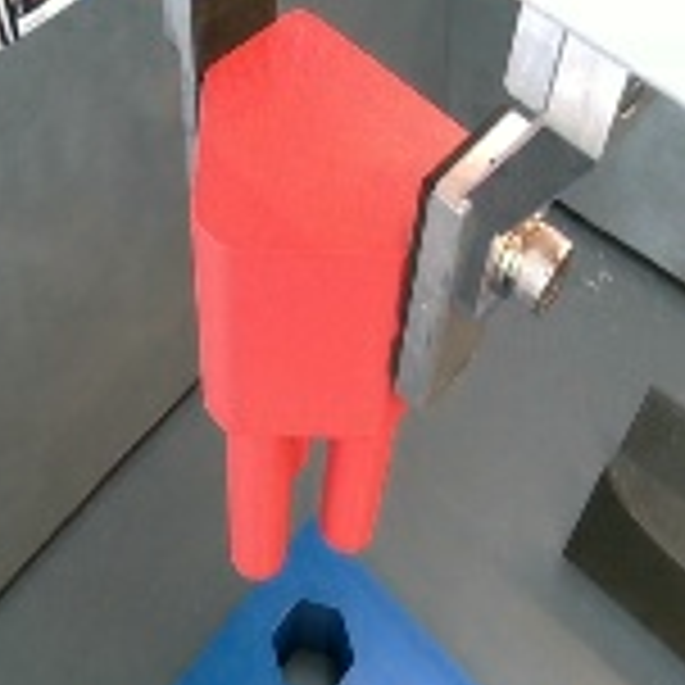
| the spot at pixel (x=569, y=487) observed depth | 19.6 inches. |
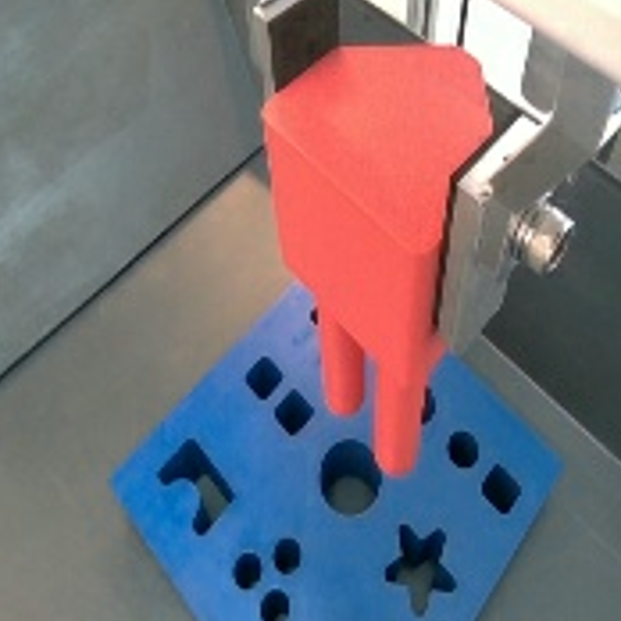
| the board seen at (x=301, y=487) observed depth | 15.2 inches. |
